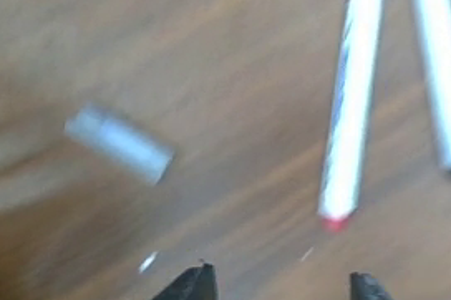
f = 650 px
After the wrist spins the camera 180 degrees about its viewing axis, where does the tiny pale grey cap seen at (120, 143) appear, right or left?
right
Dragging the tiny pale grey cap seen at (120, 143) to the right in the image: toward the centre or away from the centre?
toward the centre
